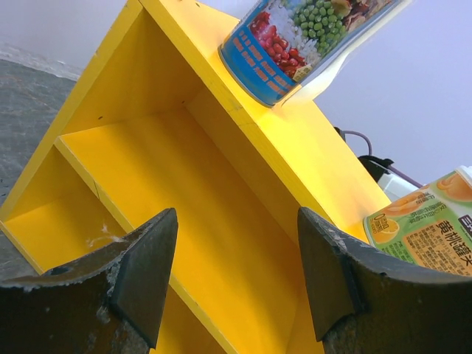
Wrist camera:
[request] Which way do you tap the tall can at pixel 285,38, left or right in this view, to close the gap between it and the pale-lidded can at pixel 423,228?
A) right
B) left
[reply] A) right
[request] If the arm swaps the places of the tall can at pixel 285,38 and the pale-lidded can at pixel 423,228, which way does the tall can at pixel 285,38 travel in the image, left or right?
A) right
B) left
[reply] A) right
